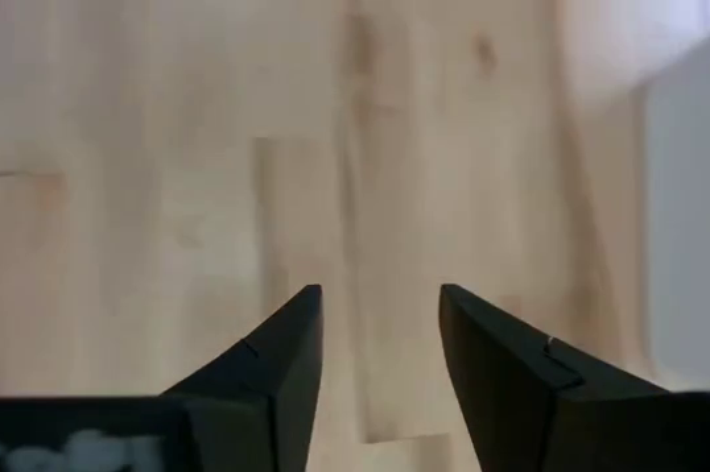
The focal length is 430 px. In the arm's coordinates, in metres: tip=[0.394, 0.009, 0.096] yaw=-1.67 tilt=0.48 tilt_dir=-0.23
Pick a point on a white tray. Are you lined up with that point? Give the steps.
White tray: at (694, 198)
Spot straight below the gripper: (354, 298)
Error right in the picture ≈ 0.160 m
Error up in the picture ≈ 0.048 m
Picture right, in the arm's axes = (cos(yaw), sin(yaw)) = (cos(-1.67), sin(-1.67)) = (-0.099, -0.995)
Picture up, in the arm's axes = (-sin(yaw), cos(yaw)) = (0.995, -0.099)
Move = error right · picture right + error up · picture up = 0.160 · (-0.099, -0.995) + 0.048 · (0.995, -0.099) = (0.032, -0.164) m
Goal = tip + move = (0.394, 0.009) + (0.032, -0.164) = (0.426, -0.155) m
Distance to move = √(0.032² + (-0.164)²) = 0.167 m
Lined up (within 0.02 m)? 0.167 ≥ 0.02, so no
